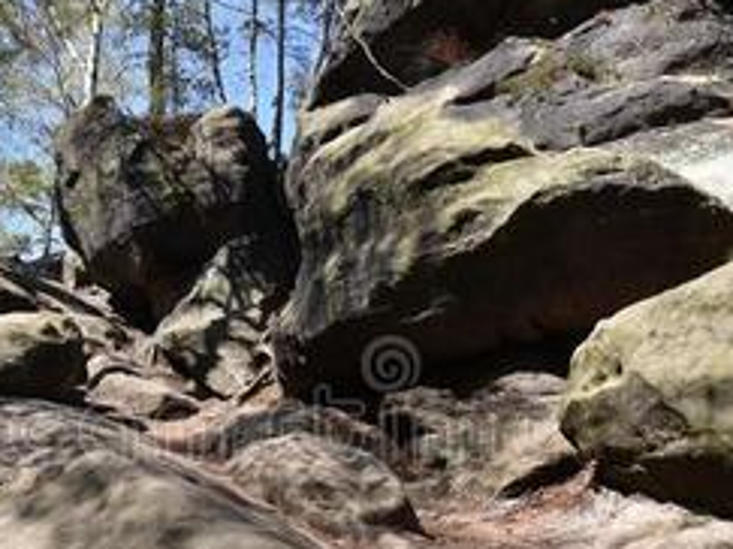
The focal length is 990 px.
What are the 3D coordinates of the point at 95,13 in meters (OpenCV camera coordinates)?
(-5.20, -4.92, 19.10)

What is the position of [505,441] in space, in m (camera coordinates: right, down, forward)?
(0.89, 1.11, 6.57)

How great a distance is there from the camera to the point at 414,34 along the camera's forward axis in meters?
11.5

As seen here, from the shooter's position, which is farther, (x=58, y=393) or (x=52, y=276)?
(x=52, y=276)

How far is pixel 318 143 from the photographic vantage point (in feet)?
37.1

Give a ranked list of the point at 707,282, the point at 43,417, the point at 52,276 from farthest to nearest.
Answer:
the point at 52,276, the point at 707,282, the point at 43,417

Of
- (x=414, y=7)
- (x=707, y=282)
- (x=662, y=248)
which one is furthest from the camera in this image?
(x=414, y=7)

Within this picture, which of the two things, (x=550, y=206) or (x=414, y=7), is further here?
(x=414, y=7)

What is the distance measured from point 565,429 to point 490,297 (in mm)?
1646

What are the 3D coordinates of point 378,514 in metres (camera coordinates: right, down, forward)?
(0.06, 1.25, 5.08)

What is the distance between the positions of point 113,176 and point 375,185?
751cm

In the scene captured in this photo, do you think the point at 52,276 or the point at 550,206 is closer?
the point at 550,206

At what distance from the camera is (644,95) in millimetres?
8259

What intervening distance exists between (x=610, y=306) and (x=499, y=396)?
962mm

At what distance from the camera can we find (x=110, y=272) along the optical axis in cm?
1490

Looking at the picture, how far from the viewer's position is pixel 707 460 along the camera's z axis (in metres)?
4.87

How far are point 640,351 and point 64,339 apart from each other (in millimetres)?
6441

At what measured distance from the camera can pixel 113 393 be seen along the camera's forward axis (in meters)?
11.1

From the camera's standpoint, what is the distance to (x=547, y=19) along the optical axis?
34.7 ft

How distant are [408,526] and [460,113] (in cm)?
475

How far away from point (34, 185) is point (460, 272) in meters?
3.13

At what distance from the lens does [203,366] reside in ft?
40.3

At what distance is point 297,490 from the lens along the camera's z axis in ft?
17.2
